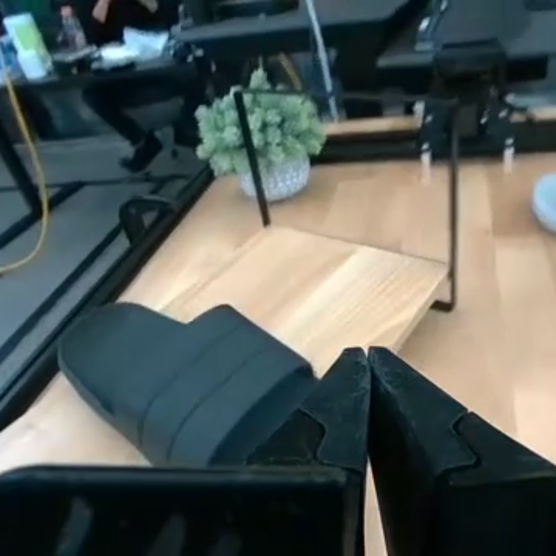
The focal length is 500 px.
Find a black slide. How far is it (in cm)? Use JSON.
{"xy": [198, 385], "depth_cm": 27.5}
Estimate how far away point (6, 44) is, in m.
2.02
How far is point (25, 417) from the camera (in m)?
0.35
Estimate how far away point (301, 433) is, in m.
0.07
